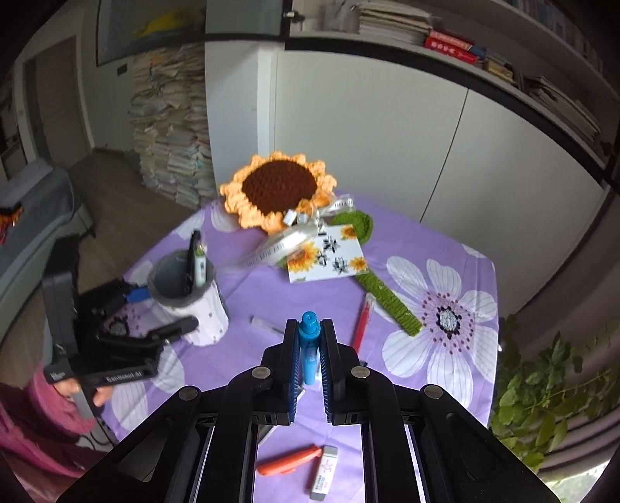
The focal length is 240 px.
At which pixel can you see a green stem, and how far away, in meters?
(388, 298), 0.303 meters

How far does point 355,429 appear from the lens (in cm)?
20.8

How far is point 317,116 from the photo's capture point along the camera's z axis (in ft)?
1.93

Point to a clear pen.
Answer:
(267, 328)

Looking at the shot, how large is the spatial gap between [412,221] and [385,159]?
0.24 meters

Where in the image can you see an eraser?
(324,472)

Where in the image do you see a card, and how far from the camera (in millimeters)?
(328, 259), 329 millimeters

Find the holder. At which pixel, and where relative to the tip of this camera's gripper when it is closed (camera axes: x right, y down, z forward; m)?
(186, 298), offset (-0.109, -0.006, 0.063)

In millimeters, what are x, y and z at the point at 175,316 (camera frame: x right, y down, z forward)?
(-128, 50, 202)

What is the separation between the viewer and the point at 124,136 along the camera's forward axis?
5.336ft

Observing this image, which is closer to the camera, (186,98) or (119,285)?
(119,285)

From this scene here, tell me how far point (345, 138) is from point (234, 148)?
14.85 inches

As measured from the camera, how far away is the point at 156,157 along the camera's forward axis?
3.684 feet

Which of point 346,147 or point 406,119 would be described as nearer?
point 406,119

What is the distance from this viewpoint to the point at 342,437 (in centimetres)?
20.3

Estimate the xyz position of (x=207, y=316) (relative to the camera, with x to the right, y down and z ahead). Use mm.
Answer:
(-101, 52, 221)

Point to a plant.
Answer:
(543,391)

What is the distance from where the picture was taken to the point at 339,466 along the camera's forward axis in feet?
0.59

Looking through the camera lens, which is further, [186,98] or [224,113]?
[186,98]

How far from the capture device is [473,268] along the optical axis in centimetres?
38.2

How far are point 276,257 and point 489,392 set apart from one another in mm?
364

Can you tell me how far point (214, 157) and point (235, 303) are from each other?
716mm

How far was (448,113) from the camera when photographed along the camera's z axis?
16.32 inches
